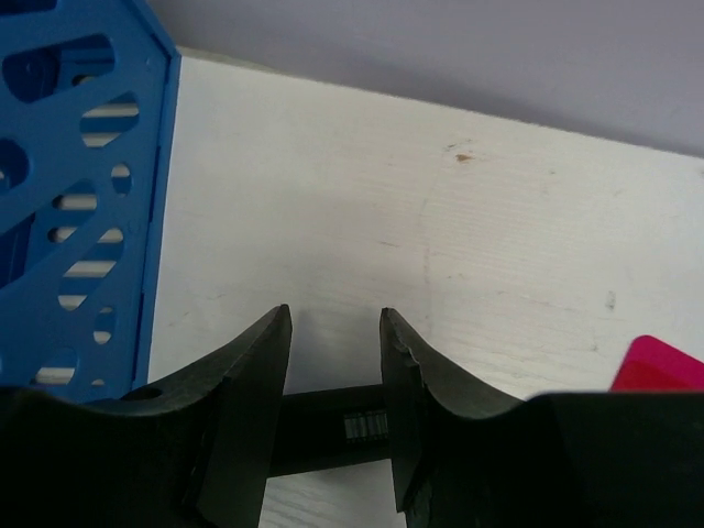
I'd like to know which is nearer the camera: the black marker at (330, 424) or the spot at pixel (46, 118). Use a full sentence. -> Depth-wise, of the black marker at (330, 424) and the spot at pixel (46, 118), the nearer is the spot at pixel (46, 118).
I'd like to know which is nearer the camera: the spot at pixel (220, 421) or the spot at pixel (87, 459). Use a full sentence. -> Depth-wise, of the spot at pixel (220, 421) and the spot at pixel (87, 459), the nearer is the spot at pixel (87, 459).
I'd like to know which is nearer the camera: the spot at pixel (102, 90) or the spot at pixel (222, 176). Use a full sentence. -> Depth-wise, of the spot at pixel (102, 90) and the spot at pixel (222, 176), the nearer is the spot at pixel (102, 90).
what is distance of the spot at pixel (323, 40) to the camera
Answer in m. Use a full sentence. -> Looking through the camera, the spot at pixel (323, 40) is about 0.179 m away.
